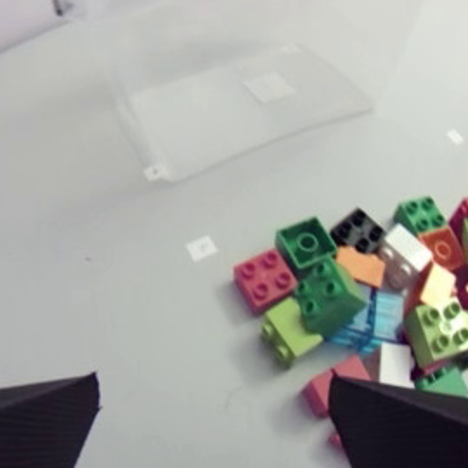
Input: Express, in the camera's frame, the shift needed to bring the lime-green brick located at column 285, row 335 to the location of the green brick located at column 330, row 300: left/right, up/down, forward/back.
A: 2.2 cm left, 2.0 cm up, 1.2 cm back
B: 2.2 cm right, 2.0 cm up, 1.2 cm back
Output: B
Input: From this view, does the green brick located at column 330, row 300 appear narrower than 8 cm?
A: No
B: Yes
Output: B
